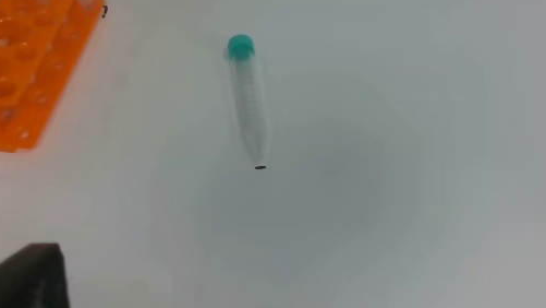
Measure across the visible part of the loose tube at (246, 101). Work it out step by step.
Real size ≈ 2.3 cm
Edges: (234, 104), (263, 99)
Size in pixels = √((263 − 234)² + (104 − 99)²) = 29 px
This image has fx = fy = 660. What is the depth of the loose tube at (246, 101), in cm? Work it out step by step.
Distance from the camera = focal length × real size / size in pixels = 660 × 2.3 / 29 = 52.3 cm
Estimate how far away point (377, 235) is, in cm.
43.9
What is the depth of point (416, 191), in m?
0.463
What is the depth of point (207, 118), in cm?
49.8
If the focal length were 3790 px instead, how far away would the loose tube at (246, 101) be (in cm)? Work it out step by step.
Distance from the camera = focal length × real size / size in pixels = 3790 × 2.3 / 29 = 300.6 cm
